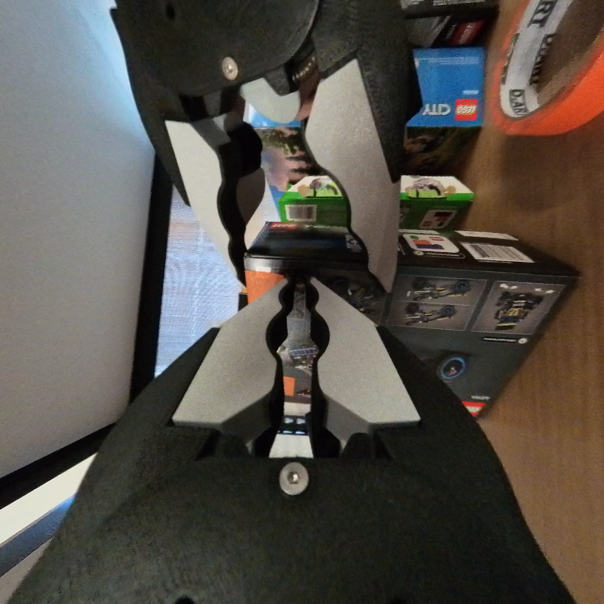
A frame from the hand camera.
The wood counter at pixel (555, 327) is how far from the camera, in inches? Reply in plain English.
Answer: The depth is 6.1 in.
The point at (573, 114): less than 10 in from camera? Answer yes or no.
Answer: yes
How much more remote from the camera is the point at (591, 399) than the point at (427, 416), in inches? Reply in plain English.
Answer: Close to 2.7 in.
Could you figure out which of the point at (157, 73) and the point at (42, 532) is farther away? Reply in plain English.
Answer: The farther one is the point at (42, 532).
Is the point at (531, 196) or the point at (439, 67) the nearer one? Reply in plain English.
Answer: The point at (531, 196) sits closer.
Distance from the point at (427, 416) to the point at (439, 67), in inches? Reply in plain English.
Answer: Around 12.5 in, point to point.
